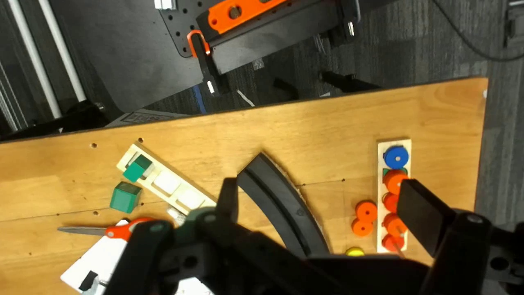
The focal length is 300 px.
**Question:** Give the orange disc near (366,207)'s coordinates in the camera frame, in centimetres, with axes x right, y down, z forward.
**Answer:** (18.0, 10.1, 52.3)

